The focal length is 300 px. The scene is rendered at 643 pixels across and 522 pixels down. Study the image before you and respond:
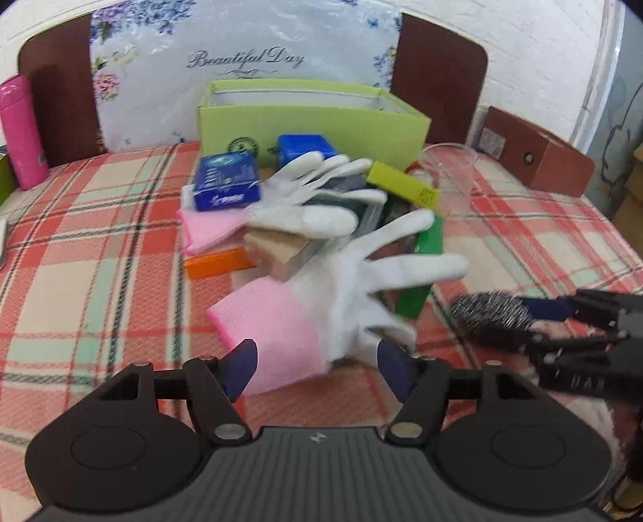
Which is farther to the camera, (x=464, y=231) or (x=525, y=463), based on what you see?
(x=464, y=231)

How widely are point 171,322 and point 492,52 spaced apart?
72.1 centimetres

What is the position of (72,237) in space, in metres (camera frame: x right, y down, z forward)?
(-0.256, -0.036, 0.234)

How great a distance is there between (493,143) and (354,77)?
0.341 m

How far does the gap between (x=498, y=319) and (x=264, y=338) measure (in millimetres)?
164

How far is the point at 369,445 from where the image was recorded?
5.5 cm

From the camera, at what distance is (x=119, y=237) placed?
0.243 m

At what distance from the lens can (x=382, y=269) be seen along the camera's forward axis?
0.582ft

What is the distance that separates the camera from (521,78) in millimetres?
464

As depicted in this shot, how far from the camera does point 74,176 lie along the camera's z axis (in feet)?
1.039

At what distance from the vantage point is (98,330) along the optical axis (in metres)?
0.176

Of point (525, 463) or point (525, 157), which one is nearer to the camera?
point (525, 463)

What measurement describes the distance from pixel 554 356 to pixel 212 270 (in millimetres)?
245

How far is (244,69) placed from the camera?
36.4 centimetres

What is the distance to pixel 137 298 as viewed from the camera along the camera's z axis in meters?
0.204

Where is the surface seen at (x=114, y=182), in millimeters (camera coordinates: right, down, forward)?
(-260, -114, 307)

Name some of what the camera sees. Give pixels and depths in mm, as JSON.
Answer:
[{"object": "white glove", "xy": [322, 313], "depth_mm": 167}]

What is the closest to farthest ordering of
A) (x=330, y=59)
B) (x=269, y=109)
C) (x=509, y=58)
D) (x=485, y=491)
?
(x=485, y=491)
(x=269, y=109)
(x=330, y=59)
(x=509, y=58)
